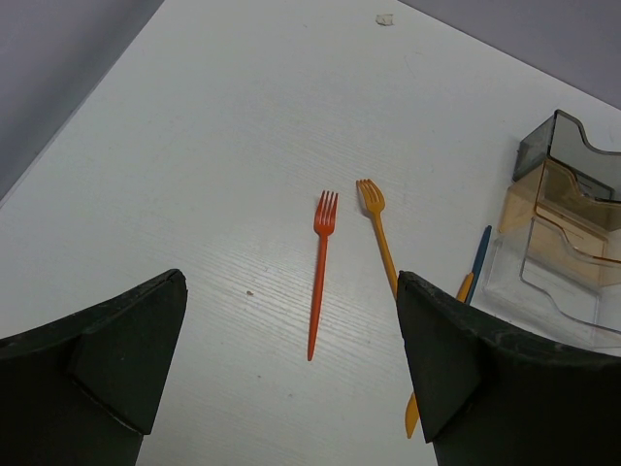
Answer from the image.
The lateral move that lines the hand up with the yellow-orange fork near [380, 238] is four inches right.
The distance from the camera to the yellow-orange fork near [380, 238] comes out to seventeen inches.
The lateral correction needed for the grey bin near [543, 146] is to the right.
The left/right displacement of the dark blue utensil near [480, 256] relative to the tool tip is eight inches right.
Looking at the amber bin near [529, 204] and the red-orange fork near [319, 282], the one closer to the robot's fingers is the red-orange fork.
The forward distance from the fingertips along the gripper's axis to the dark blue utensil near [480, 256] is seven inches.
